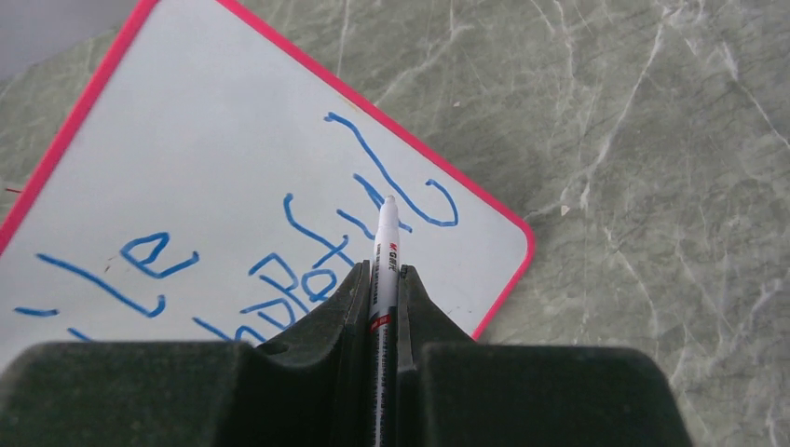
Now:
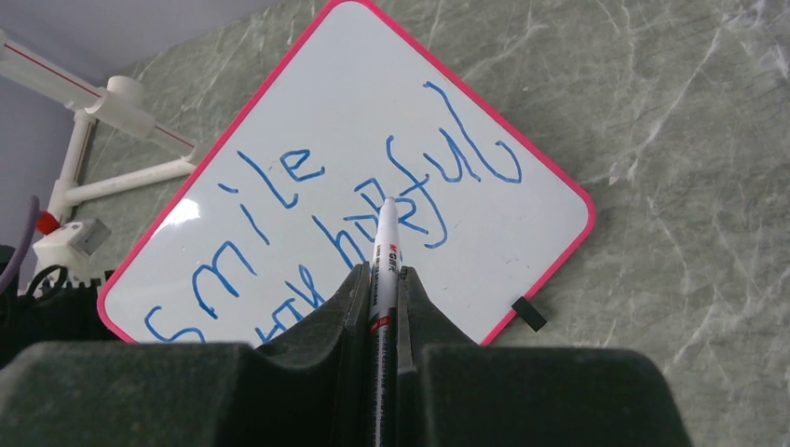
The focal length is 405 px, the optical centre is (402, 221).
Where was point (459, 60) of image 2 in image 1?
[378, 72]
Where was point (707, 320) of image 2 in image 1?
[680, 366]
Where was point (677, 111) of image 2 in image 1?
[626, 124]
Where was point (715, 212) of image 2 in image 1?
[677, 241]
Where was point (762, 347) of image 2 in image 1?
[740, 392]
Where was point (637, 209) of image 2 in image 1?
[594, 242]
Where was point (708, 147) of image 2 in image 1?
[663, 165]
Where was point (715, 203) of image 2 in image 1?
[676, 230]
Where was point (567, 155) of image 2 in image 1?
[512, 182]
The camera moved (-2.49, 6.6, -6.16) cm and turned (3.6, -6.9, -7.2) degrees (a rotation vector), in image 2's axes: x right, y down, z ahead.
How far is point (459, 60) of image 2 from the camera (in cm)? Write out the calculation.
Same point in image 1: (378, 72)
Lens distortion: small
Without the rotation = (378, 72) rotated by (-3.6, 6.9, 7.2) degrees = (444, 101)
Disparity in y = 101 − 60 = 41 px
Pixels from centre = 101 − 221 = -120 px
Depth = (focal length × move down − pixels from centre × move ahead) / disparity = (405 × 6.6 − (-120) × (-6.16)) / 41 = (2673 − 739.2) / 41 = 1933.8 / 41 = 47.2 cm
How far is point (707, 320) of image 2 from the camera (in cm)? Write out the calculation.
Same point in image 1: (680, 366)
Lens distortion: small
Without the rotation = (680, 366) rotated by (-3.6, 6.9, 7.2) degrees = (743, 453)
Disparity in y = 453 − 320 = 133 px
Pixels from centre = 453 − 221 = 232 px
Depth = (focal length × move down − pixels from centre × move ahead) / disparity = (405 × 6.6 − 232 × (-6.16)) / 133 = (2673 − (-1429.12)) / 133 = 4102.12 / 133 = 30.8 cm
